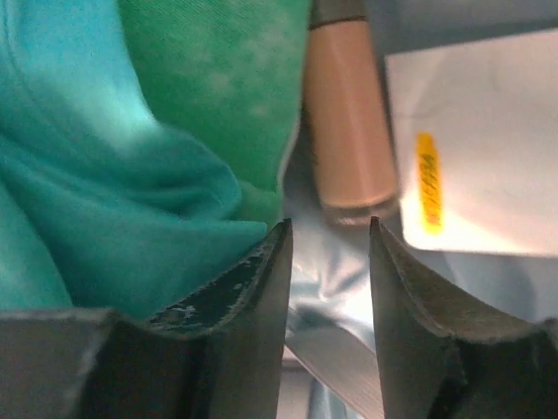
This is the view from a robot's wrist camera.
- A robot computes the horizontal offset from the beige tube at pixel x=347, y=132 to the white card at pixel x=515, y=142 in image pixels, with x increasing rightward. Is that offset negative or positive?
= positive
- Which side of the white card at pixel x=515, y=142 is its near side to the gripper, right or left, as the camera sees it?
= left
